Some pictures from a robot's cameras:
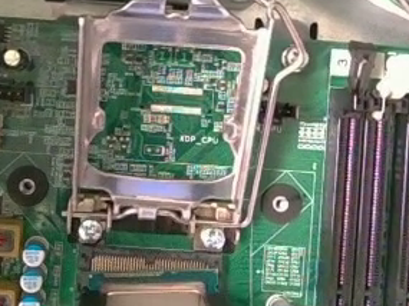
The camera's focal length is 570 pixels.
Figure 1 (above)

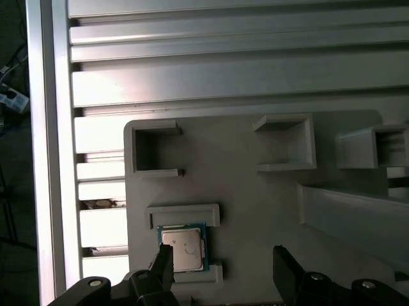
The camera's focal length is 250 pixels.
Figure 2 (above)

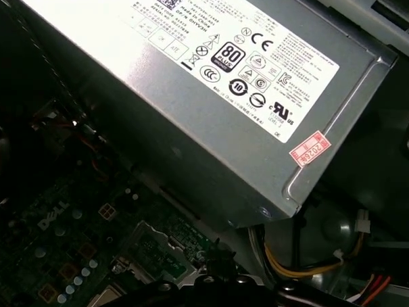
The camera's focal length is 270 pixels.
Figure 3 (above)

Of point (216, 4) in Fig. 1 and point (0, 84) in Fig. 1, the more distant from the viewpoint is point (0, 84) in Fig. 1.
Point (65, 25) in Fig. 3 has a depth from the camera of 9.6 cm.
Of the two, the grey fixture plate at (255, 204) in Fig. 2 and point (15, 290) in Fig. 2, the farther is point (15, 290) in Fig. 2.
